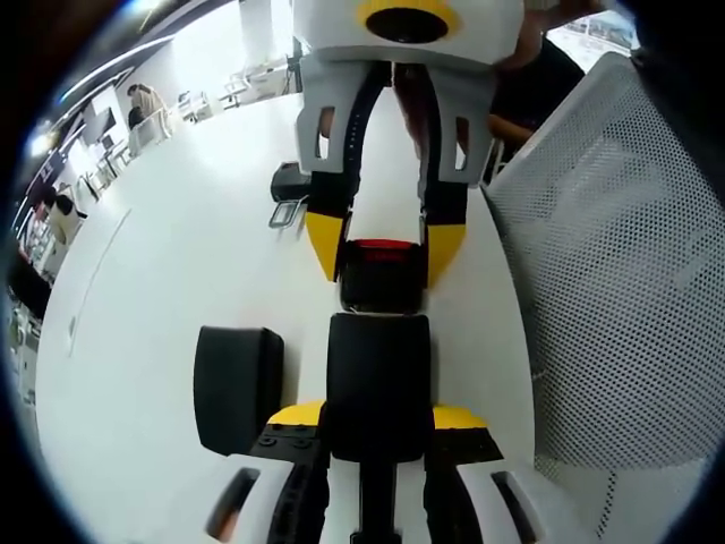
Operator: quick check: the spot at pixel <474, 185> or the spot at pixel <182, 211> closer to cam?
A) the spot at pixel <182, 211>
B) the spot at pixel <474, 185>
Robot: B
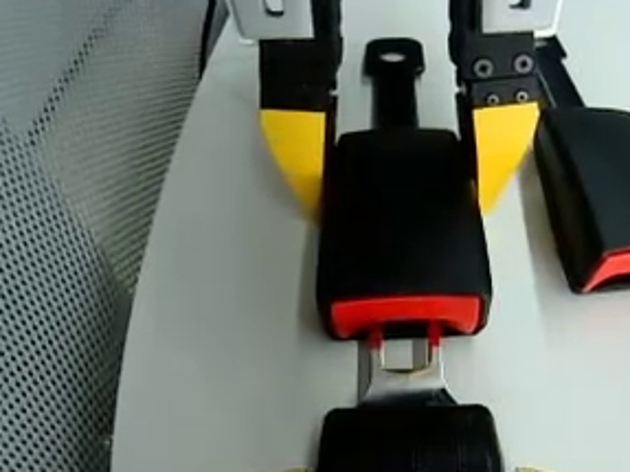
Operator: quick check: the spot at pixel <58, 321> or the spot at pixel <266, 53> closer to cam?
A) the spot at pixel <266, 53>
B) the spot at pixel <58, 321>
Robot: A
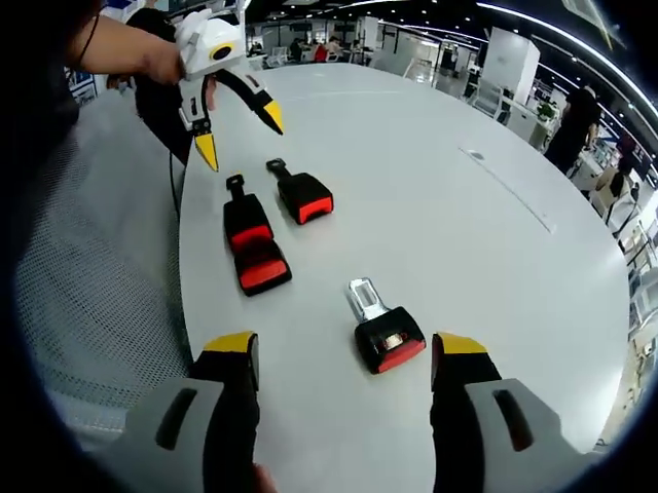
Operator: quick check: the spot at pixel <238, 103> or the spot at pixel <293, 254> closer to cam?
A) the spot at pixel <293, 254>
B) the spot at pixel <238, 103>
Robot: A
